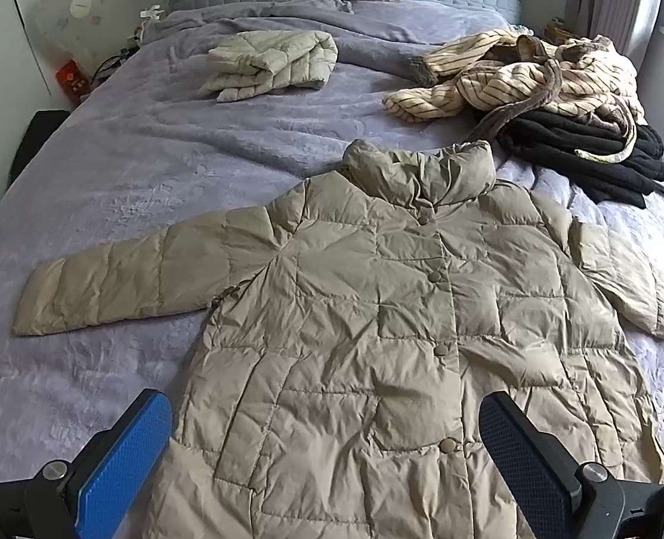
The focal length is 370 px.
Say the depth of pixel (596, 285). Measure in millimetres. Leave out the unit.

413

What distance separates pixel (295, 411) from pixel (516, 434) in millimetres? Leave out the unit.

290

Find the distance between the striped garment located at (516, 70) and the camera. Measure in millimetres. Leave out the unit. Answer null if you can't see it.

577

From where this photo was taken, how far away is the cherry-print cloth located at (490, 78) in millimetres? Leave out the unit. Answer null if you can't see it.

null

